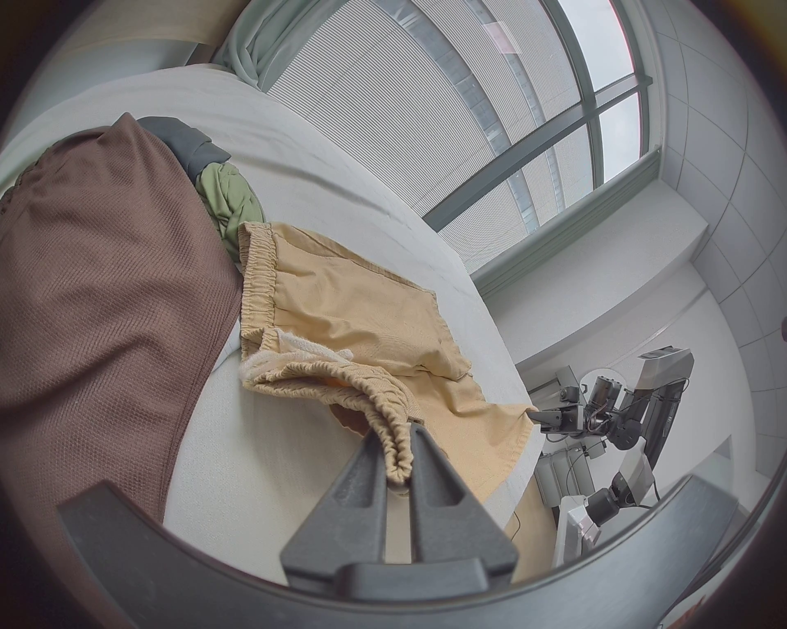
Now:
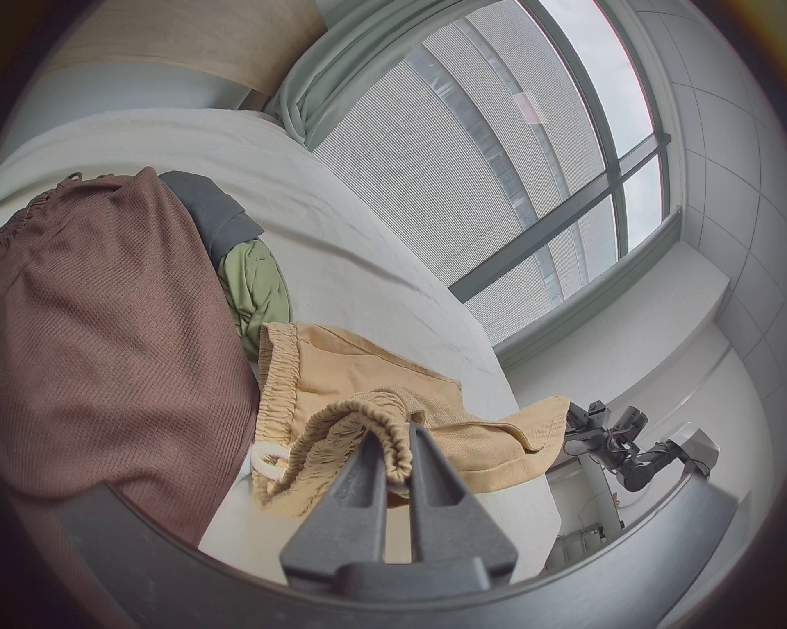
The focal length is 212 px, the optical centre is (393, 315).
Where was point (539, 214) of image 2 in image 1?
[513, 141]
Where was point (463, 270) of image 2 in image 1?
[435, 199]
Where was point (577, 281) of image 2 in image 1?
[554, 213]
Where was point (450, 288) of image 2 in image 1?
[423, 217]
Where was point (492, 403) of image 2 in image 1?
[469, 319]
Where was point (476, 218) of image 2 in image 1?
[446, 145]
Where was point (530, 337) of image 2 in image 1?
[506, 265]
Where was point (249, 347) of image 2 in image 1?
[230, 248]
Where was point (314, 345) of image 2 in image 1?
[288, 242]
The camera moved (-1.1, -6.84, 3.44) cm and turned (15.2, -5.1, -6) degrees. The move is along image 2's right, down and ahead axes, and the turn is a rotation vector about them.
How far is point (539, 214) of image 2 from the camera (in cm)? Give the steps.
Same point in image 1: (513, 141)
Lens distortion: too large to triangulate
Depth by eye ~ 120.7 cm
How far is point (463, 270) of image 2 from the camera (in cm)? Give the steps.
Same point in image 1: (435, 199)
Lens distortion: too large to triangulate
Depth by eye ~ 146.3 cm
